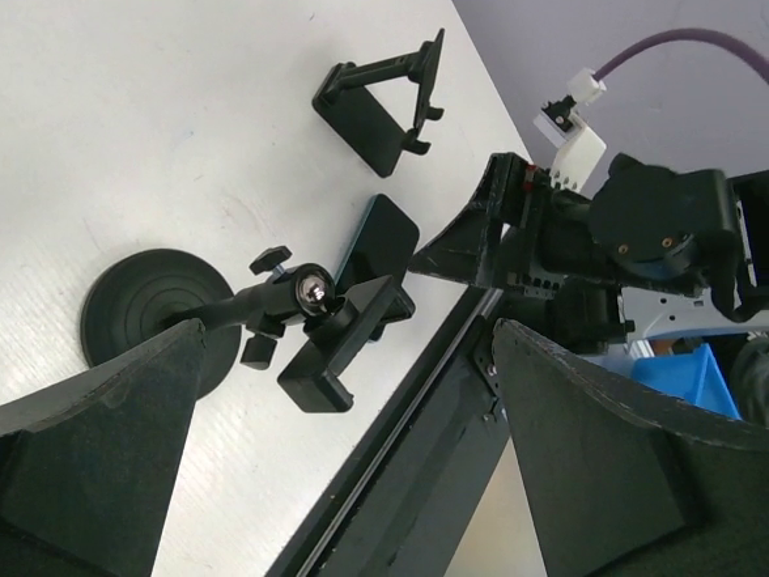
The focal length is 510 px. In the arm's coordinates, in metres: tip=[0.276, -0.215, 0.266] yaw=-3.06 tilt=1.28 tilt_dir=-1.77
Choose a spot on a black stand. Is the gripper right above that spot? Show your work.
Black stand: pixel (343, 100)
Going straight down, the gripper lands at: (89, 379)
Offset right in the picture ≈ 0.195 m
Offset up in the picture ≈ 0.288 m
Picture right, in the arm's axes = (cos(yaw), sin(yaw)) = (cos(-3.06), sin(-3.06)) = (-0.997, -0.082)
Picture up, in the arm's axes = (-sin(yaw), cos(yaw)) = (0.082, -0.997)
Move = offset right × picture right + offset up × picture up = 0.195 × (-0.997, -0.082) + 0.288 × (0.082, -0.997) = (-0.171, -0.303) m
Goal = tip + move = (0.276, -0.215) + (-0.171, -0.303) = (0.105, -0.518) m
Distance to move = √((-0.171)² + (-0.303)²) = 0.348 m
Lined up (within 0.02 m)? 0.348 ≥ 0.02, so no
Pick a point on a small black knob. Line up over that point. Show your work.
Small black knob: pixel (273, 257)
Going straight down, the gripper lands at: (89, 379)
Offset right in the picture ≈ 0.026 m
Offset up in the picture ≈ 0.048 m
Picture right, in the arm's axes = (cos(yaw), sin(yaw)) = (cos(-3.06), sin(-3.06)) = (-0.997, -0.082)
Picture up, in the arm's axes = (-sin(yaw), cos(yaw)) = (0.082, -0.997)
Move = offset right × picture right + offset up × picture up = 0.026 × (-0.997, -0.082) + 0.048 × (0.082, -0.997) = (-0.022, -0.050) m
Goal = tip + move = (0.276, -0.215) + (-0.022, -0.050) = (0.254, -0.265) m
Distance to move = √((-0.022)² + (-0.050)²) = 0.055 m
Lined up before moving (within 0.02 m)? 0.055 ≥ 0.02, so no
